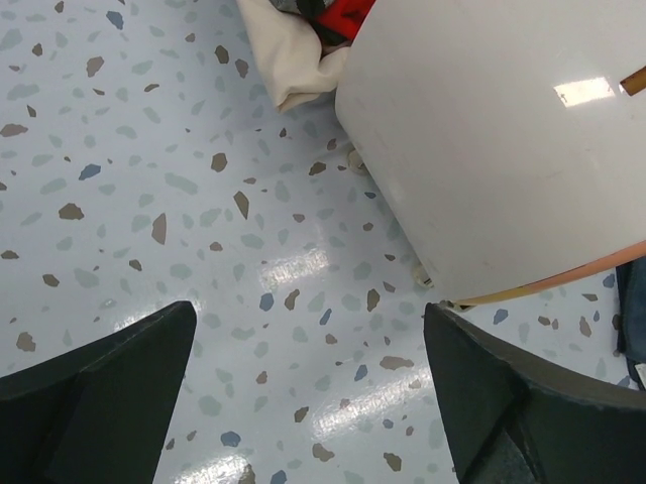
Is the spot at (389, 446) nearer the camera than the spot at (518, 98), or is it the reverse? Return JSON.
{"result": "spot at (518, 98)"}
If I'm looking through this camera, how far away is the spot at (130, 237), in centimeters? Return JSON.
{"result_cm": 33.4}
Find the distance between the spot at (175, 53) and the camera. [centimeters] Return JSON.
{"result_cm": 37.4}
